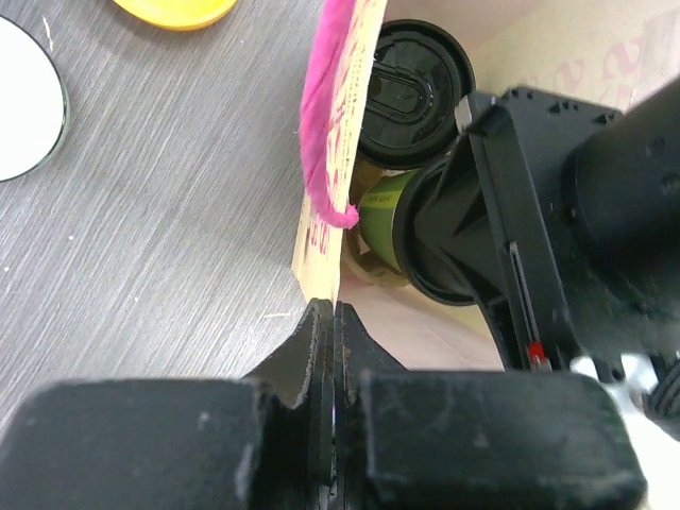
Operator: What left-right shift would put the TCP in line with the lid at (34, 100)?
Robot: It's 0.204 meters to the left.
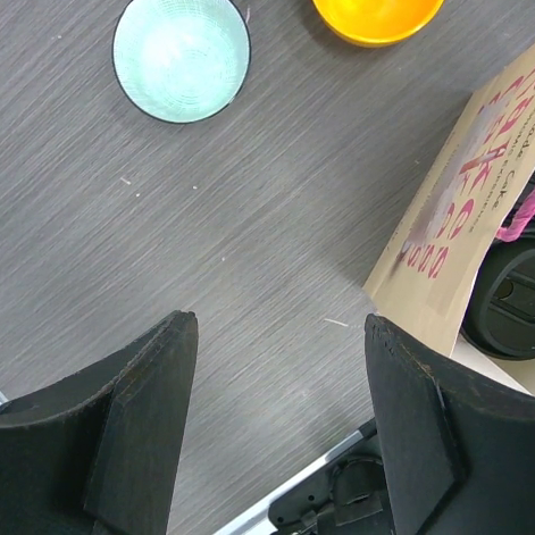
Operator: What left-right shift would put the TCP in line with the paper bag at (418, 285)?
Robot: It's 0.073 meters to the right.
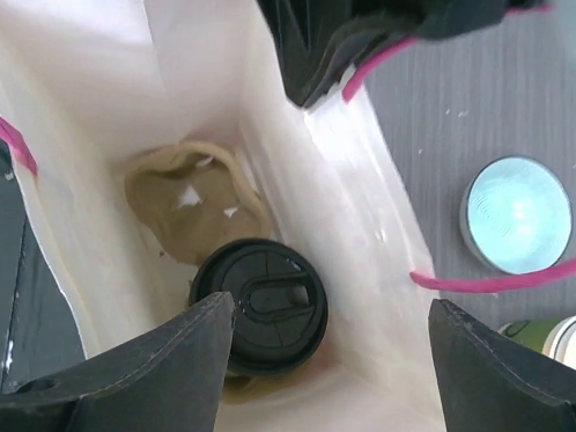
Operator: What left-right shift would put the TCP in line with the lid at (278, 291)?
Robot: It's 0.035 meters to the left.
